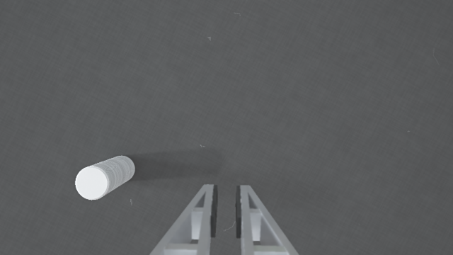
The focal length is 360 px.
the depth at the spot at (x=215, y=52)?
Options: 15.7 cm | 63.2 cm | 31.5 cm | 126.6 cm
31.5 cm
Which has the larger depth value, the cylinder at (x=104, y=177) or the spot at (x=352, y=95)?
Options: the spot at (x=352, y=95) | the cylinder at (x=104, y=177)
the spot at (x=352, y=95)
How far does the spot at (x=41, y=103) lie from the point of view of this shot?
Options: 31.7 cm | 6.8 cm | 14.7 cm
31.7 cm
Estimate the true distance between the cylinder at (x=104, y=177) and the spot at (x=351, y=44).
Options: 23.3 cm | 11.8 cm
23.3 cm
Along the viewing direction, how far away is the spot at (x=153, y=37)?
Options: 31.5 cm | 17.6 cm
31.5 cm
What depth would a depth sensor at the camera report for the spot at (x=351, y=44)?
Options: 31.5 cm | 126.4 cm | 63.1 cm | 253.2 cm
31.5 cm
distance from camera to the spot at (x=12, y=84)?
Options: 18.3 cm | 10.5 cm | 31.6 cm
31.6 cm
